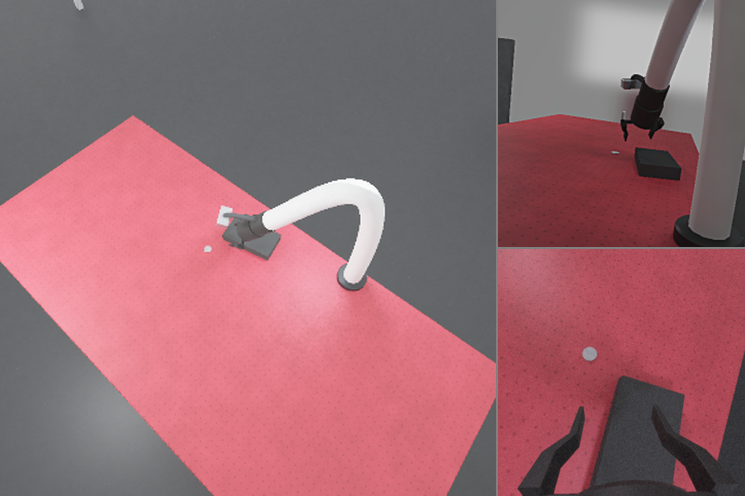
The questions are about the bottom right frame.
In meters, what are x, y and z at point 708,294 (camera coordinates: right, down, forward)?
(0.181, -0.165, 0.282)

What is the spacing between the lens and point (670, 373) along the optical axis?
222mm

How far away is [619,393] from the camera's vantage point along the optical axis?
0.535ft

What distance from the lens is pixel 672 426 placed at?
0.565 ft

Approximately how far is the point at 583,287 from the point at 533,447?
0.261 m

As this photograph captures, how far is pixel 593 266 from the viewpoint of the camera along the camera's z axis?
22.9 centimetres

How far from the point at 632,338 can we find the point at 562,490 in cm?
23.9

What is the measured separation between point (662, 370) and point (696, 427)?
4.17 inches

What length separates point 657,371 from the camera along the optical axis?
0.217 m

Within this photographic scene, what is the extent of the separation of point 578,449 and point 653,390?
0.132 metres

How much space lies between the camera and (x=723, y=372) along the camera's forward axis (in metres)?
0.249

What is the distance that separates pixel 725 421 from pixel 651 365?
0.158 metres

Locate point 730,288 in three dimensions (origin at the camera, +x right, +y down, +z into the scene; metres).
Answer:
(0.239, -0.186, 0.301)

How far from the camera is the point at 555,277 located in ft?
0.675

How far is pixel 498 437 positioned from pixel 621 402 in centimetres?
16.4

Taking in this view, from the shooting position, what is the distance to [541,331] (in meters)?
0.182

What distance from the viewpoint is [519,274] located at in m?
0.191

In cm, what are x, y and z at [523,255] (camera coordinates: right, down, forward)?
(-17.0, -20.4, 20.0)
